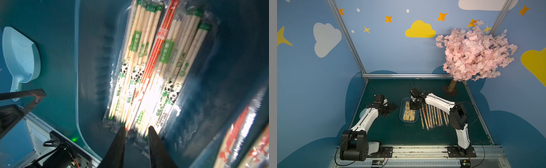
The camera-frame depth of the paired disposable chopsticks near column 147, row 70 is 5.2 in.
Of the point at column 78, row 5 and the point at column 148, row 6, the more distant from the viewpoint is the point at column 148, row 6.
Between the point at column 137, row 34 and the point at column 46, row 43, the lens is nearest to the point at column 137, row 34.
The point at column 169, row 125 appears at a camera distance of 6.0 in.
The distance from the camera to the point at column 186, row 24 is 4.0 in.
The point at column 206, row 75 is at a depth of 4.6 in.
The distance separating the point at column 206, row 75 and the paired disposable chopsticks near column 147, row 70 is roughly 2.9 in.
